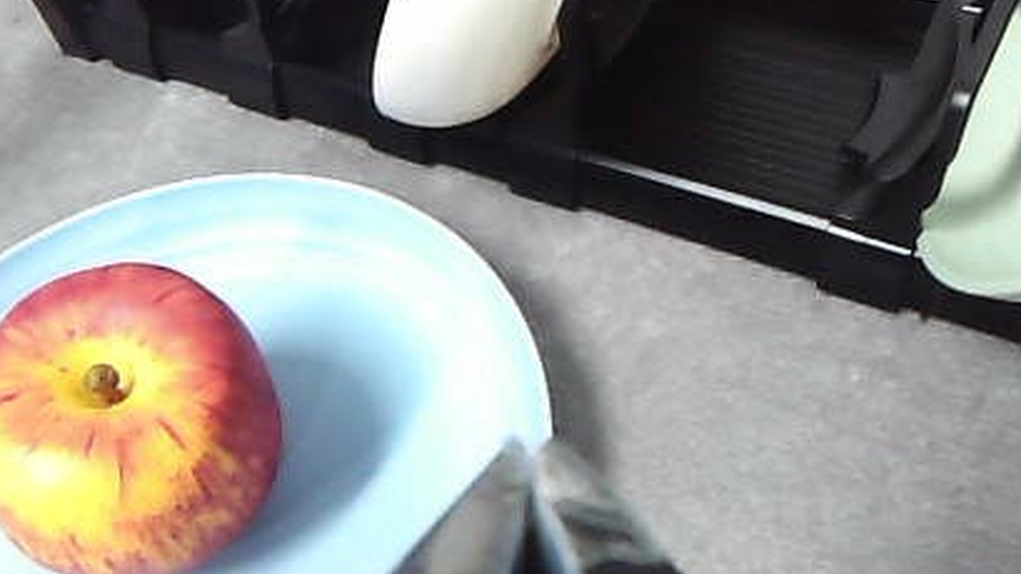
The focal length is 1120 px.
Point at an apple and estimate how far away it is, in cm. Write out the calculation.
Location: (118, 420)
Edges: (48, 283), (191, 568)
Size in the image = sqrt((191 - 48)**2 + (568 - 283)**2) = 319 px
Actual size ~ 7.3 cm
Depth = focal length * actual size / size in the image = 1120 * 7.3 / 319 = 25.6 cm
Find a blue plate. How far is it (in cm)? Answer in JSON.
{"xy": [385, 340], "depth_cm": 31.8}
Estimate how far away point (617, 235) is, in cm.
33.7
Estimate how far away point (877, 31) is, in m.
0.37
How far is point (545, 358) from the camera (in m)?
0.32
